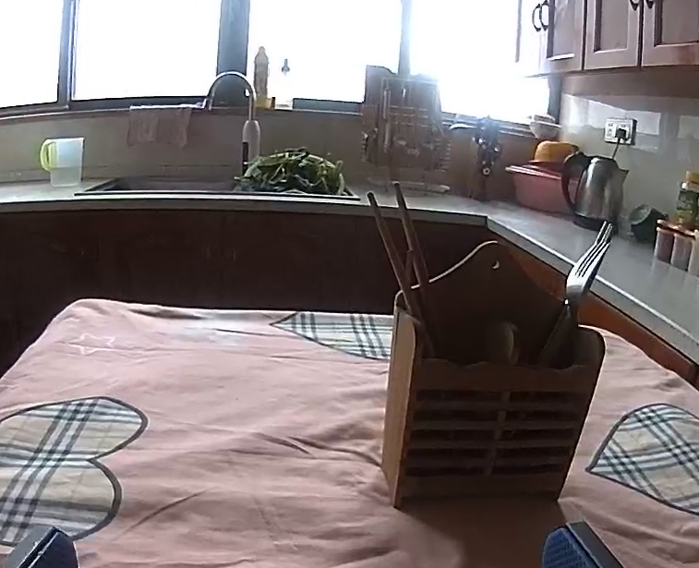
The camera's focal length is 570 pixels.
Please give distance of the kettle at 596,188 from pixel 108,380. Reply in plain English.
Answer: Approximately 59.6 inches.
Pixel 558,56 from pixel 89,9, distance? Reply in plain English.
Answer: That's roughly 69.9 inches.
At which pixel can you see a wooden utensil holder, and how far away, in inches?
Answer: 489,410, 15.2 inches
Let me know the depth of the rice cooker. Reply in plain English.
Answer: I don't see any rice cooker in this image.
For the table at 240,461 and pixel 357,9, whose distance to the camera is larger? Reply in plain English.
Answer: pixel 357,9
